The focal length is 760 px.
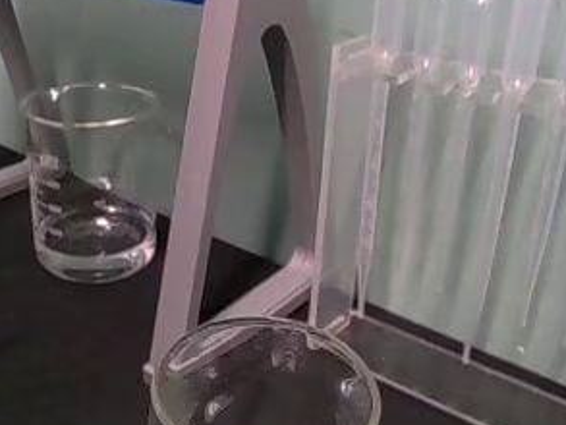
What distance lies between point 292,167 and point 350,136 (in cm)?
6.8

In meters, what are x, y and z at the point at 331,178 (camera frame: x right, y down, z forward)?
(0.026, -0.019, 0.418)

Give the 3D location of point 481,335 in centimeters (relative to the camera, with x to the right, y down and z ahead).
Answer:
(11.9, 7.3, 47.2)

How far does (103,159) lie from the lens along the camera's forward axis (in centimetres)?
48.2

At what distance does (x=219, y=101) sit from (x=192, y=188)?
0.157ft

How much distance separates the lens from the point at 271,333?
167 mm

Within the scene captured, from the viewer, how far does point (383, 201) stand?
0.474m

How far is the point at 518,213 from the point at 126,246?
256mm

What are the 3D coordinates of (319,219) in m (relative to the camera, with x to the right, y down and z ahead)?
(0.020, 0.003, 0.425)

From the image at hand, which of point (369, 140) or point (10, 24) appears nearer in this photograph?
point (369, 140)

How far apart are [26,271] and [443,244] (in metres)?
0.280

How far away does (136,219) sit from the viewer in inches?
20.79

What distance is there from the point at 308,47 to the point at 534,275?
0.179 meters

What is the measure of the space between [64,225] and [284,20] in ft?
0.691

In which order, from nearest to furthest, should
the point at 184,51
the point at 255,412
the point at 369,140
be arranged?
the point at 255,412
the point at 369,140
the point at 184,51

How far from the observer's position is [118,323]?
475mm

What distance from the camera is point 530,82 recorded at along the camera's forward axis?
35.1cm

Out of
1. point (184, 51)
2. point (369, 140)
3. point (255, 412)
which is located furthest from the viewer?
point (184, 51)

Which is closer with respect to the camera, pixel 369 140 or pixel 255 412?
pixel 255 412

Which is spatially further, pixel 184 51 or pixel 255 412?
pixel 184 51

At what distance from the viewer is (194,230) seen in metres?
0.395

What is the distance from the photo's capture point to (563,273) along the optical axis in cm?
42.8

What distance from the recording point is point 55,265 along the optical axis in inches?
20.18
